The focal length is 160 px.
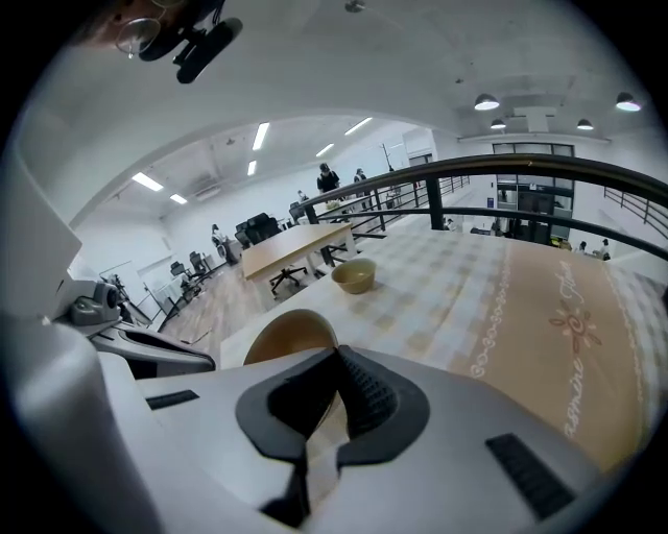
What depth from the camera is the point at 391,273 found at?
407 mm

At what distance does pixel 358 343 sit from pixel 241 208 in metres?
6.047

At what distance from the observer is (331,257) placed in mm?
2077

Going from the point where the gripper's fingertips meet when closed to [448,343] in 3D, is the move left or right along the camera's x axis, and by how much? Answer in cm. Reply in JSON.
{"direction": "right", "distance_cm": 17.3}

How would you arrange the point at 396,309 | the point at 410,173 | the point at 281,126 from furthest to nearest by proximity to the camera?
the point at 281,126, the point at 410,173, the point at 396,309

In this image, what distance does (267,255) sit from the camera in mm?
1097

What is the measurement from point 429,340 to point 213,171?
6066 millimetres

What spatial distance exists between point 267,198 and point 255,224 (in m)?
3.517

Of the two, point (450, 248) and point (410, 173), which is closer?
point (450, 248)

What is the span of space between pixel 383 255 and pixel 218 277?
5.273 meters

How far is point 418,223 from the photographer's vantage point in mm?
2928

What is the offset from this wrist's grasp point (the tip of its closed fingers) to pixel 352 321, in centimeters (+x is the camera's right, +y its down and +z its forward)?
(3.3, 5.1, 20.1)

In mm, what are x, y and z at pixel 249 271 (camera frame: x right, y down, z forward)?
(-543, 11, 886)

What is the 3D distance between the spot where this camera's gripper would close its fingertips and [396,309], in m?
0.229

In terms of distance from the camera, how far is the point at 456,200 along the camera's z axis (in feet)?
12.059

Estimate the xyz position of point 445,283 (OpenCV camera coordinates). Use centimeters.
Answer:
(23.4, 2.9, 31.0)

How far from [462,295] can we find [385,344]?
0.606 ft

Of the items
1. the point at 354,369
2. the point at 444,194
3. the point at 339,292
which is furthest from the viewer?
the point at 444,194

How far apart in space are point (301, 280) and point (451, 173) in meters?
2.169

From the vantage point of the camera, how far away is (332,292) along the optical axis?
1.370 feet

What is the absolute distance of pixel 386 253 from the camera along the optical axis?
0.516 meters

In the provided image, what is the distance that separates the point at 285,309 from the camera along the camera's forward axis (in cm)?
41.5

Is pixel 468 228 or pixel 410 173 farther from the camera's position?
pixel 468 228

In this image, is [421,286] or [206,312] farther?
[206,312]

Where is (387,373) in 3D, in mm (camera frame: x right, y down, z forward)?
(25, 53, 70)

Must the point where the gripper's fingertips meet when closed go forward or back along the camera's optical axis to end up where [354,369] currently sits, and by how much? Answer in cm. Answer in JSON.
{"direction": "back", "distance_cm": 2.1}

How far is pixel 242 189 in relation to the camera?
4.593m
